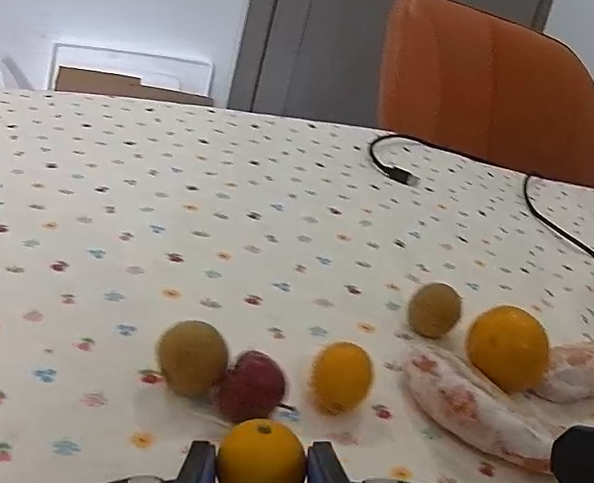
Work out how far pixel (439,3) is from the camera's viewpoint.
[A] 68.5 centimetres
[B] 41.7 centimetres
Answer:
A
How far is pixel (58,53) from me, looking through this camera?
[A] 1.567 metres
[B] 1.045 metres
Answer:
A
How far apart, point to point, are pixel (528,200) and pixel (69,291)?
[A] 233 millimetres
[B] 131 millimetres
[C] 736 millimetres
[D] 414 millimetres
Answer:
D
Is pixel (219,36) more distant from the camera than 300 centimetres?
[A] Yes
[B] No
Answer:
B
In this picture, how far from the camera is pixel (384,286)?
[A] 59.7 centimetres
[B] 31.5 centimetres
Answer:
B
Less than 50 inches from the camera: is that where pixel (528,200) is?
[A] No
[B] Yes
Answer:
B
